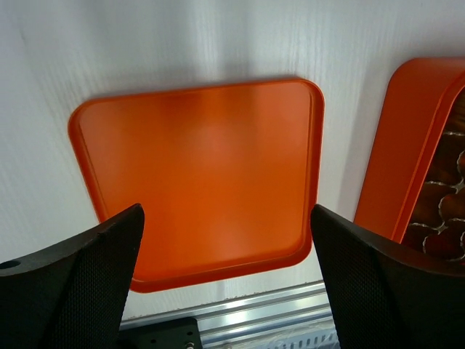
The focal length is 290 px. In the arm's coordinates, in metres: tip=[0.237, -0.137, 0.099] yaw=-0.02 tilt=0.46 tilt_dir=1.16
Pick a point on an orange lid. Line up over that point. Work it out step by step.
Orange lid: pixel (219, 163)
Spot straight below the gripper: (207, 151)
Offset right in the picture ≈ 0.009 m
Offset up in the picture ≈ -0.011 m
Picture right, in the arm's axes = (cos(yaw), sin(yaw)) = (cos(-0.02), sin(-0.02)) = (1.000, -0.020)
Picture up, in the arm's axes = (-sin(yaw), cos(yaw)) = (0.020, 1.000)
Move = offset right * picture right + offset up * picture up = 0.009 * (1.000, -0.020) + (-0.011) * (0.020, 1.000) = (0.009, -0.011) m
New position = tip + move = (0.237, -0.137) + (0.009, -0.011) = (0.246, -0.148) m
Length of the move = sqrt(0.009^2 + (-0.011)^2) = 0.014 m
Already lined up (within 0.02 m)? 0.014 < 0.02, so yes
